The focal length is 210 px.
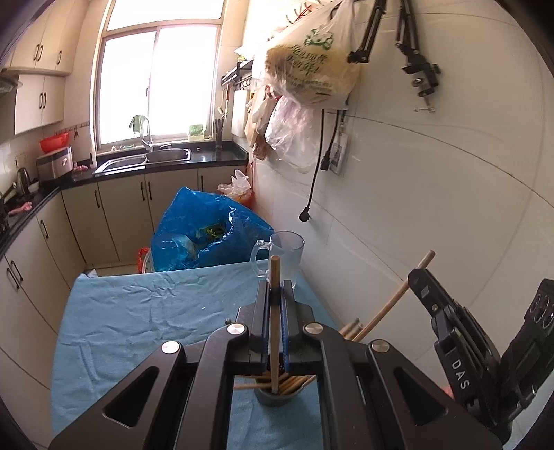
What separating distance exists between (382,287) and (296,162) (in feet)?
1.448

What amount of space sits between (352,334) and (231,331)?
0.219 metres

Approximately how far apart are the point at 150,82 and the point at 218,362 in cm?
210.4

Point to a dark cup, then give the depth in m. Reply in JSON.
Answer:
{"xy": [277, 397], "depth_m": 0.238}

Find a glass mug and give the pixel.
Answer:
(284, 254)

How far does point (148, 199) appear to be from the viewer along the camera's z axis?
1.257 m

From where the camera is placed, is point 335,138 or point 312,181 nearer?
point 335,138

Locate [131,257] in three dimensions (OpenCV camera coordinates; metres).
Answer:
(-1.149, 0.207, 1.414)

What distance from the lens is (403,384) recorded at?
0.049 m

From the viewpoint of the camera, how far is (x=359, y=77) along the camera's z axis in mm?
406

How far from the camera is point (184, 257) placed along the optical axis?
74.3 cm

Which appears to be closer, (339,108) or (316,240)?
(339,108)

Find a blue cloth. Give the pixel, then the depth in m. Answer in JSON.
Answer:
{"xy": [145, 328], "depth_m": 0.381}

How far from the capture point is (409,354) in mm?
368

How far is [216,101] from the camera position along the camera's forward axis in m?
1.530

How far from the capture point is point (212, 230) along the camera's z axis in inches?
33.64

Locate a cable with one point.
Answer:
[313,187]

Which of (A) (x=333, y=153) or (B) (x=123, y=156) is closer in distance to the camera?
(A) (x=333, y=153)

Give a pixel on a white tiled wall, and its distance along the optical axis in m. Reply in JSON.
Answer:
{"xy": [432, 207], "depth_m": 0.320}

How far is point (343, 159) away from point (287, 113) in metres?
0.224

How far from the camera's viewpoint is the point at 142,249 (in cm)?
86.3

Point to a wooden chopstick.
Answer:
(275,311)

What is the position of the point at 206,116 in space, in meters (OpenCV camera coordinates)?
(-0.616, -1.045, 1.648)
